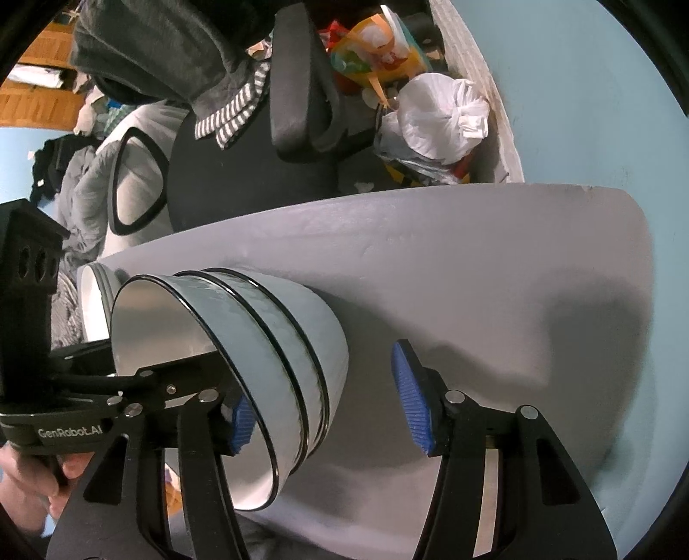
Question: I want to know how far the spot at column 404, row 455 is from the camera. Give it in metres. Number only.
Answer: 0.150

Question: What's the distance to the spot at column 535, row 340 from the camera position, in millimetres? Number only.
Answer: 111

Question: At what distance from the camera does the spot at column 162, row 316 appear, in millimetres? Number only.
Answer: 124

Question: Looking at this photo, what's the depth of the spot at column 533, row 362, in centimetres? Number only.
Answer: 11.2

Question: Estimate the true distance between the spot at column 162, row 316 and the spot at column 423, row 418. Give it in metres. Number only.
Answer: 0.136

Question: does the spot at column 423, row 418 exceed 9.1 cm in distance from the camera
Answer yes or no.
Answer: No.

